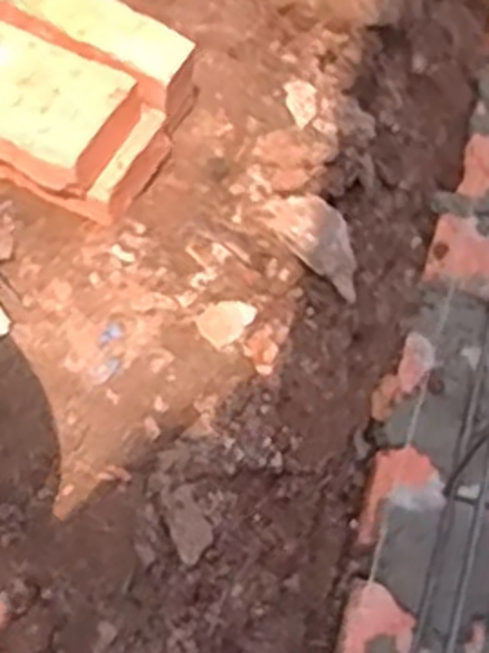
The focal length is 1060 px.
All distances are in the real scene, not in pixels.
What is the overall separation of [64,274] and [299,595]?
0.312 meters

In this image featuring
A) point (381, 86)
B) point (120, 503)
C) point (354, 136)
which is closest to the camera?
point (120, 503)

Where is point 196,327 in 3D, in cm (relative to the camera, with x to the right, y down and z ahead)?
(-3.7, 0.1, 80.9)

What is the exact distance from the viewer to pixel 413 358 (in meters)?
0.985

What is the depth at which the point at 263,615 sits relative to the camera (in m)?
0.817

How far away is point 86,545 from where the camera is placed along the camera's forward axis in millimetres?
705

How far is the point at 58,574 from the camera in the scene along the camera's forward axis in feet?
2.260

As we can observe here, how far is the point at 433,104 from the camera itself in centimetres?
109.6

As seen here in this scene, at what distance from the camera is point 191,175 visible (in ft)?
2.957

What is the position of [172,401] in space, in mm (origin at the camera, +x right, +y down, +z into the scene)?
(-52, 54, 773)

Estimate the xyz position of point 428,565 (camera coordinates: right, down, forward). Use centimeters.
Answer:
(14.7, 19.1, 87.7)

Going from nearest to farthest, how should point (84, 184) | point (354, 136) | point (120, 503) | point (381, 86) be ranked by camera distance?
point (120, 503) < point (84, 184) < point (354, 136) < point (381, 86)

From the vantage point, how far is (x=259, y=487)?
81.7 centimetres

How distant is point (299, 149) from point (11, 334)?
0.948ft

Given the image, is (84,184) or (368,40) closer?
(84,184)

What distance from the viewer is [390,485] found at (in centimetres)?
91.6

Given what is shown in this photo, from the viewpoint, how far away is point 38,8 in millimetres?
849

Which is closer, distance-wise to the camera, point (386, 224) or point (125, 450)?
point (125, 450)

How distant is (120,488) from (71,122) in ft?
0.895

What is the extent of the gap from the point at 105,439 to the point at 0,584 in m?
0.131

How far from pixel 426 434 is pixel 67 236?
0.368m

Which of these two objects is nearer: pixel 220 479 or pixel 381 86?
pixel 220 479

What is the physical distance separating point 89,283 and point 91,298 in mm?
14
